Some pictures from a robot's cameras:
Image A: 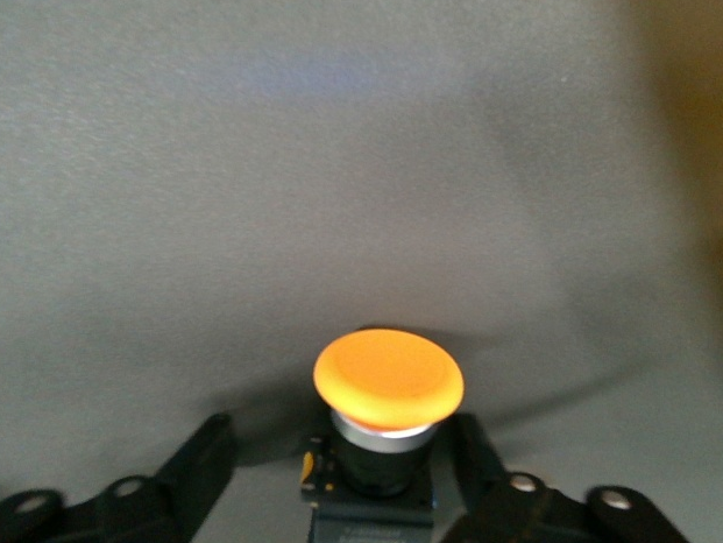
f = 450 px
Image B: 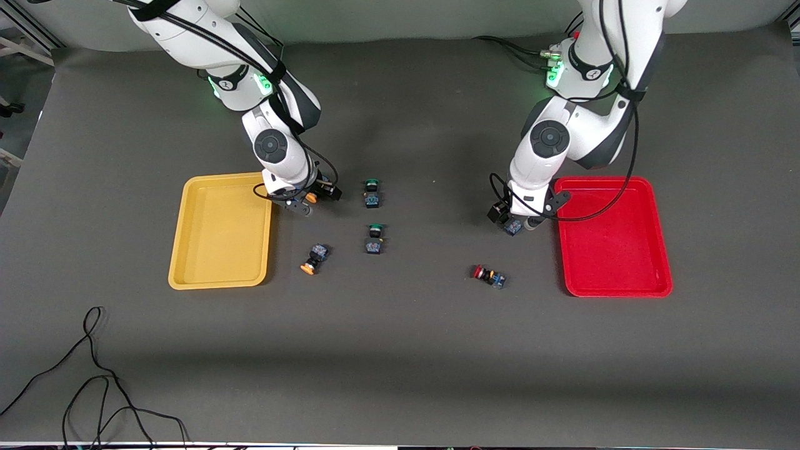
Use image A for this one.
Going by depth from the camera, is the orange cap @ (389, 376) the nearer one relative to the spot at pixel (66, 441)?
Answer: yes
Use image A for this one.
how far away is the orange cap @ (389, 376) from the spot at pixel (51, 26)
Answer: roughly 4.9 inches
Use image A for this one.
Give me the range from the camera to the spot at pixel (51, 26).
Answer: roughly 4.5 inches
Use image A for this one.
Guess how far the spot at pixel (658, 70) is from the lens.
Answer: roughly 4.6 inches
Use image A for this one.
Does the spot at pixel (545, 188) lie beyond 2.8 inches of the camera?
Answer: yes
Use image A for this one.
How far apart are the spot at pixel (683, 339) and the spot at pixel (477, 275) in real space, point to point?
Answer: roughly 2.8 inches
